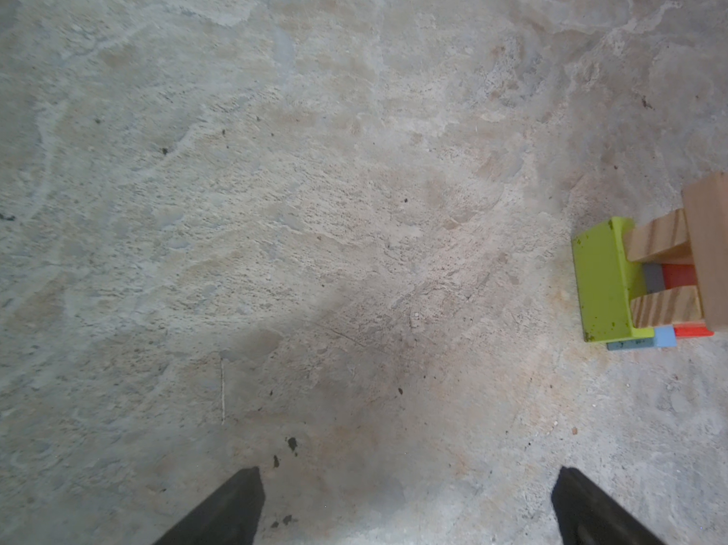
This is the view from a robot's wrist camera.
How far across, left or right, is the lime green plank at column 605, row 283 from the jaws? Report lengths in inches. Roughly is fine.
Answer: Approximately 4 in to the right.
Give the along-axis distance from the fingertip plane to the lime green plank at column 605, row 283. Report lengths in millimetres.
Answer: The lime green plank at column 605, row 283: 97 mm.
